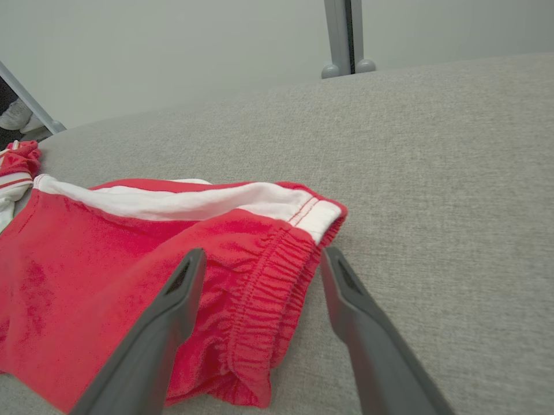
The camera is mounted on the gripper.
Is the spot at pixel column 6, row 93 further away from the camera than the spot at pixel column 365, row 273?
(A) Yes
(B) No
A
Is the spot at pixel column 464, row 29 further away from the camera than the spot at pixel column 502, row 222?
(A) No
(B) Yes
B
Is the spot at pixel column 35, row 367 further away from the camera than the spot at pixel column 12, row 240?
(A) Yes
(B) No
B
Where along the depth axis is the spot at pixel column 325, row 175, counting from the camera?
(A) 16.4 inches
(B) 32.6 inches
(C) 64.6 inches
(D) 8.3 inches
D
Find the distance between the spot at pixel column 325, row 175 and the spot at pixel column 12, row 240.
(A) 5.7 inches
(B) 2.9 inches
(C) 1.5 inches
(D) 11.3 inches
D
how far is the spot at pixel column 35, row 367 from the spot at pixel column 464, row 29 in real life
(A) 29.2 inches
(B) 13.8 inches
A
